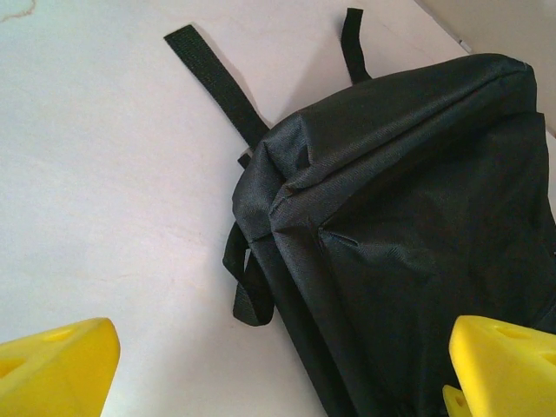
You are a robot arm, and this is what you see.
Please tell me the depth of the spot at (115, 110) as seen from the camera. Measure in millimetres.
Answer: 210 millimetres.
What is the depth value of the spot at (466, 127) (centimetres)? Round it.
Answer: 26 centimetres.
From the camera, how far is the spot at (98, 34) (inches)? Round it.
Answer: 8 inches.
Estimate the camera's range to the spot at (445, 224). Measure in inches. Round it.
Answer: 9 inches.
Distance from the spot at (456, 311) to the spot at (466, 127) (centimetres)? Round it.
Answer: 14 centimetres.
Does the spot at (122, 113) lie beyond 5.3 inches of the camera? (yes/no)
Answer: Yes.
